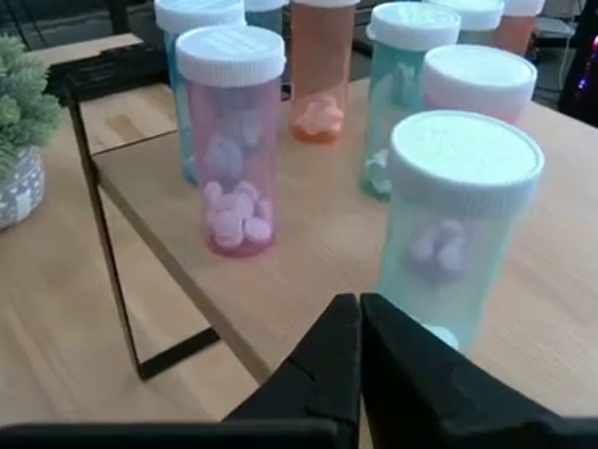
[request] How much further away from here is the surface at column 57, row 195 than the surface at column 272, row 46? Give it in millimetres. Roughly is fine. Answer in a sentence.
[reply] Taking the surface at column 272, row 46 as the reference, the surface at column 57, row 195 is farther away by 306 mm.
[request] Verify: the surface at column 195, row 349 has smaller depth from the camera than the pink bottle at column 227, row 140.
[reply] nope
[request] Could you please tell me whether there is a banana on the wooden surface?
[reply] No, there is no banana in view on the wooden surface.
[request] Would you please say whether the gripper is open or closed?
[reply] The gripper appears to be closed, as its dark fingers meet in the middle.
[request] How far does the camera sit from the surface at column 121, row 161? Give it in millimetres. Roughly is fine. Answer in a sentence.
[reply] The distance from the camera to the surface at column 121, row 161 is 198 mm.
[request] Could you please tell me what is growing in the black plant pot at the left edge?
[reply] The pot at the left edge is actually light grey with a white pattern rather than black, and it holds a green leafy plant.
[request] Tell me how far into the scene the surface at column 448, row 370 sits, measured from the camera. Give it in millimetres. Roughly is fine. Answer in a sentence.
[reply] The camera is separated from the surface at column 448, row 370 by 70 mm.
